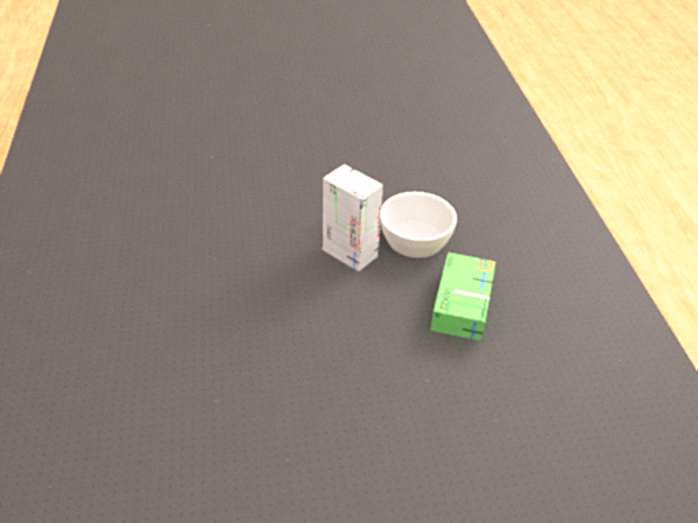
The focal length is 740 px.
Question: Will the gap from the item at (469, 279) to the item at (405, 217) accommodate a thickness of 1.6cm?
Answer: Yep

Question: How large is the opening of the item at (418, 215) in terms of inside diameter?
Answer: 9.5cm

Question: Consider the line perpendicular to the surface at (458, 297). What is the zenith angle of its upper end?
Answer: 0°

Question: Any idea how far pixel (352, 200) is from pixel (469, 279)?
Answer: 17.5cm

